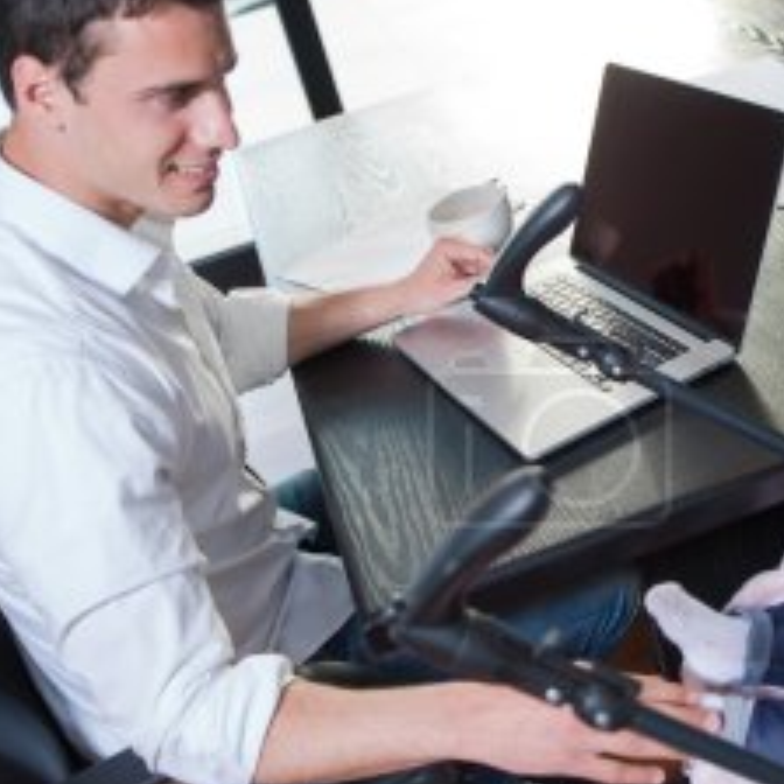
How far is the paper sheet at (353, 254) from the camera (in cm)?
144.9
